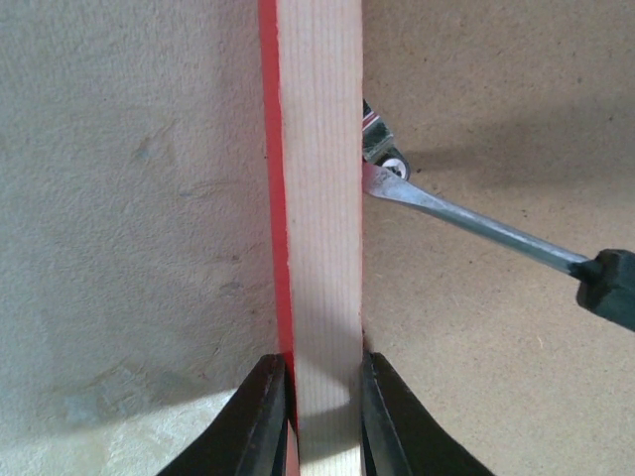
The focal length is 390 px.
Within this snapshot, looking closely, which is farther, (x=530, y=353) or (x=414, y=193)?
(x=530, y=353)

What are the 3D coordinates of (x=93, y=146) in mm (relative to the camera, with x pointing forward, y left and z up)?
(78, 46, 19)

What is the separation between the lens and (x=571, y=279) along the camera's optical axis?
108mm

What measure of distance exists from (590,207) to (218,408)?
0.368 feet

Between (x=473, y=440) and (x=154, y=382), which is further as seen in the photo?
(x=473, y=440)

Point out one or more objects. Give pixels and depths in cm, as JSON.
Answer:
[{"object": "screwdriver blade", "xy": [477, 224], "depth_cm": 9.0}, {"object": "clip", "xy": [383, 149], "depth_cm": 8.3}]

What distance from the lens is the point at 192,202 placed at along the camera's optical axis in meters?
0.09

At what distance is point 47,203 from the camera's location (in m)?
0.08

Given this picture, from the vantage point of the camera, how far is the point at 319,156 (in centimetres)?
7.0

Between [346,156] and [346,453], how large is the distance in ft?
0.21

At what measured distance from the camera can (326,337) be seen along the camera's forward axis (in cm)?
7.9

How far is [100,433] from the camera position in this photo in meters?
0.09

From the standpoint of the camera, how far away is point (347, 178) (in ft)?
0.24

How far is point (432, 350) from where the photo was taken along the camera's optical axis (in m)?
0.10

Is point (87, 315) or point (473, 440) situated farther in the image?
point (473, 440)

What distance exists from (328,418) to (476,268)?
0.05 m

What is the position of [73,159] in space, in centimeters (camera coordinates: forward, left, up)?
(7.8, 4.9, 1.6)

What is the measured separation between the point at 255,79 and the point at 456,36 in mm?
44
